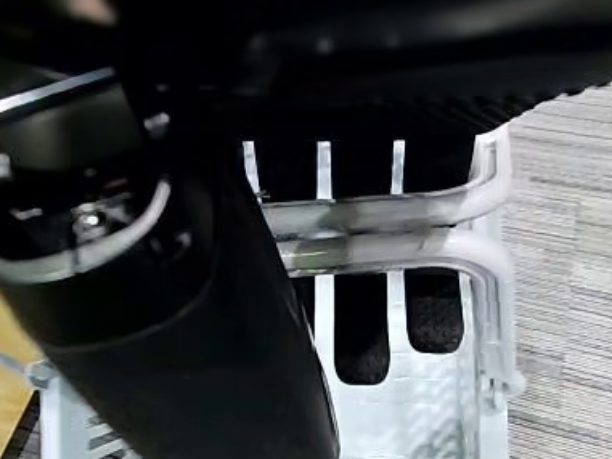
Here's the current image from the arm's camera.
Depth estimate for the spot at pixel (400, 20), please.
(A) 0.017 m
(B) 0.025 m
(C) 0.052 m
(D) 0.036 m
(C)
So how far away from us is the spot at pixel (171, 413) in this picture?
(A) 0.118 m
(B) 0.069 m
(B)
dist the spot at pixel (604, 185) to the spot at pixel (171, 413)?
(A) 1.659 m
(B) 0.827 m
(B)
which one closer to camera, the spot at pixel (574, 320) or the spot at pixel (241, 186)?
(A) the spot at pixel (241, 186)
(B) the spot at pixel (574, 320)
(A)
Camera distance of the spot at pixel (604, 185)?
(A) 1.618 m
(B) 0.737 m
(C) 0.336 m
(B)
